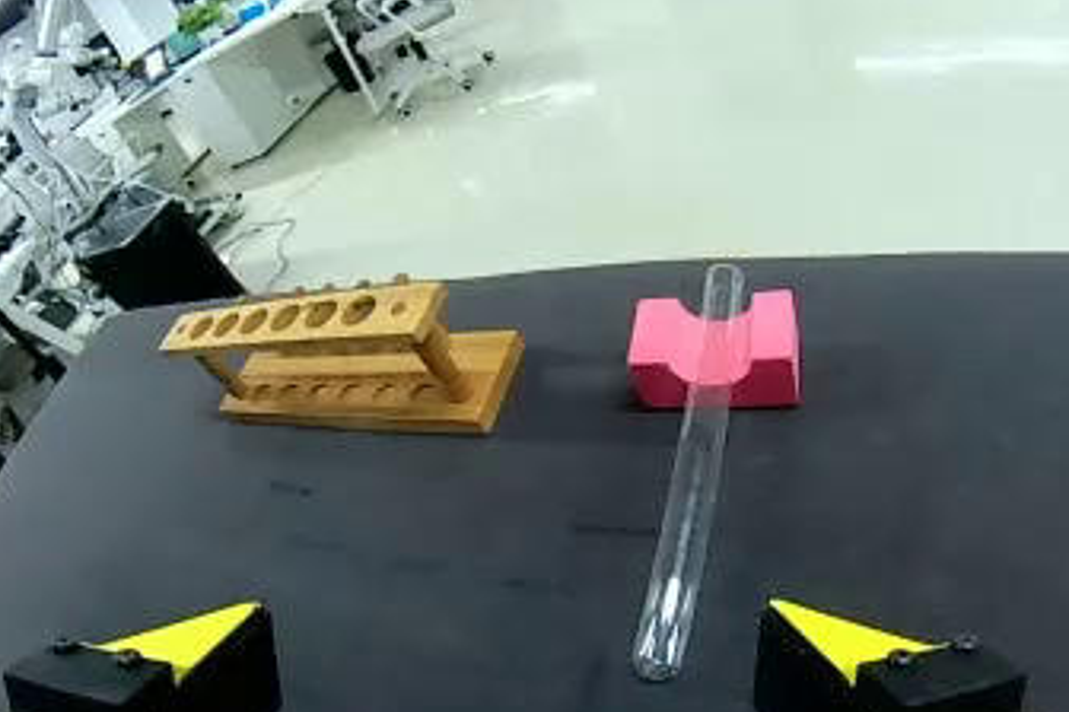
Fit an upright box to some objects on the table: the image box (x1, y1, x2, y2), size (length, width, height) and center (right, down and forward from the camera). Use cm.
pink block: [627, 289, 799, 410]; [8.0, 4.1, 3.9]; [9.0, 0.0, 32.2] cm

